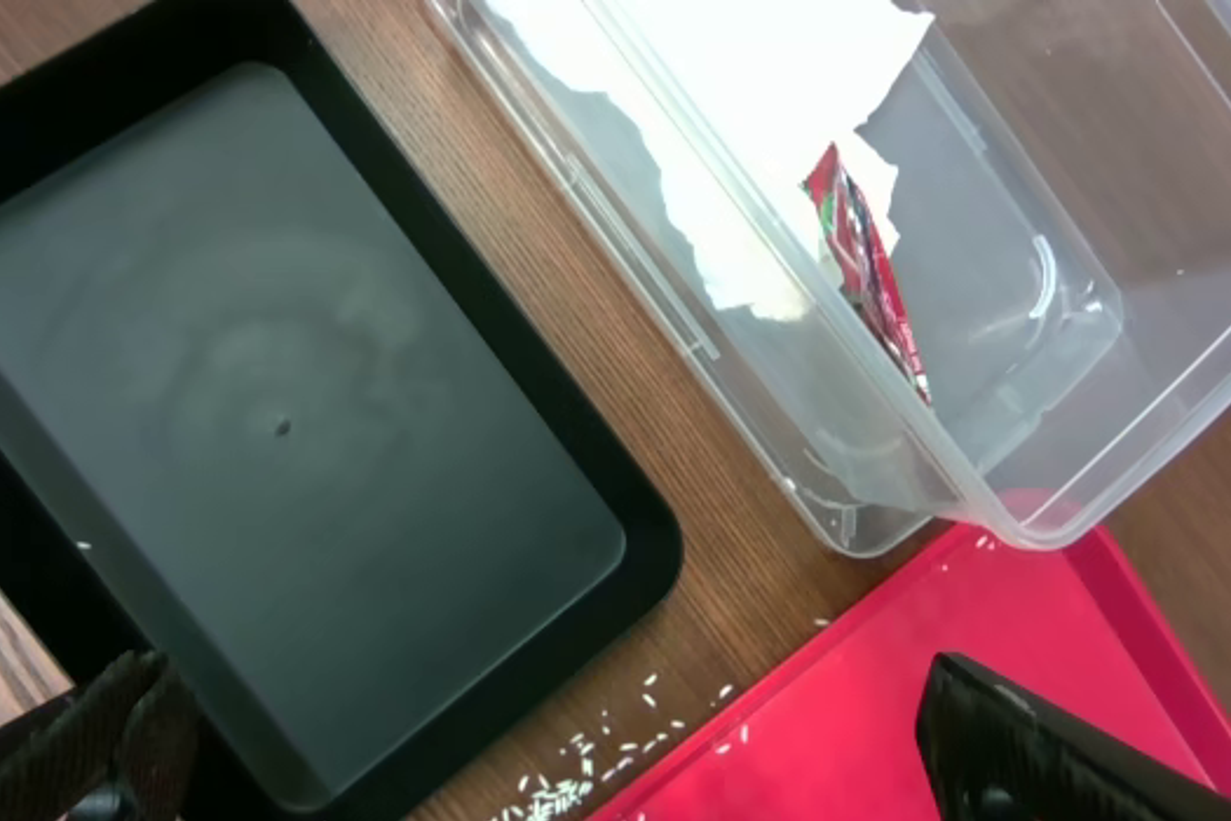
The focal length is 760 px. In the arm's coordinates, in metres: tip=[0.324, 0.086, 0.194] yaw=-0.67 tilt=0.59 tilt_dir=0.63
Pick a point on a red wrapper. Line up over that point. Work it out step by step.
Red wrapper: pixel (849, 233)
Where the gripper would land: (459, 566)
Offset right in the image ~ 0.137 m
Offset up in the image ~ 0.125 m
Image right, in the arm's axes = (cos(yaw), sin(yaw)) = (cos(-0.67), sin(-0.67)) = (0.784, -0.621)
Image up, in the arm's axes = (-sin(yaw), cos(yaw)) = (0.621, 0.784)
Move = offset right * image right + offset up * image up = 0.137 * (0.784, -0.621) + 0.125 * (0.621, 0.784) = (0.185, 0.013) m
Goal = tip + move = (0.324, 0.086) + (0.185, 0.013) = (0.509, 0.099) m
Distance to move = sqrt(0.185**2 + 0.013**2) = 0.185 m
Lined up before moving (within 0.02 m)? 0.185 >= 0.02, so no
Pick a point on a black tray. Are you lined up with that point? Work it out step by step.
Black tray: pixel (130, 308)
Where the gripper would land: (459, 566)
Offset right in the image ~ -0.126 m
Offset up in the image ~ 0.095 m
Image right, in the arm's axes = (cos(yaw), sin(yaw)) = (cos(-0.67), sin(-0.67)) = (0.784, -0.621)
Image up, in the arm's axes = (-sin(yaw), cos(yaw)) = (0.621, 0.784)
Move = offset right * image right + offset up * image up = -0.126 * (0.784, -0.621) + 0.095 * (0.621, 0.784) = (-0.040, 0.153) m
Goal = tip + move = (0.324, 0.086) + (-0.040, 0.153) = (0.284, 0.239) m
Distance to move = sqrt((-0.040)**2 + 0.153**2) = 0.158 m
Lined up (within 0.02 m)? 0.158 >= 0.02, so no
